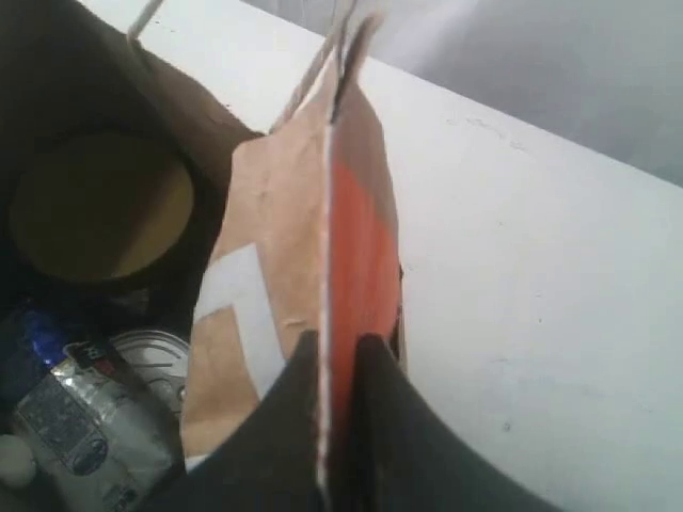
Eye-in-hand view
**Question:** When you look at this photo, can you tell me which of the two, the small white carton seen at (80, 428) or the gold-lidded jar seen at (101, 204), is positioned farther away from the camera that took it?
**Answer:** the gold-lidded jar

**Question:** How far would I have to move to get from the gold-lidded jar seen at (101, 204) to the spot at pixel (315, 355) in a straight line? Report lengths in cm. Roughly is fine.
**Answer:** approximately 22 cm

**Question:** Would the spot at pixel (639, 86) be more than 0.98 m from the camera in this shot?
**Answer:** no

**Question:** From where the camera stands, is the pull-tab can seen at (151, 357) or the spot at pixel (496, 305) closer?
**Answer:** the pull-tab can seen at (151, 357)

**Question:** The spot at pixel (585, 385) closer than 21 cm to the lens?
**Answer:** no

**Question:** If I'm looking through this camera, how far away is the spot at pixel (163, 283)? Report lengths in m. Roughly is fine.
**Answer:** approximately 0.29 m

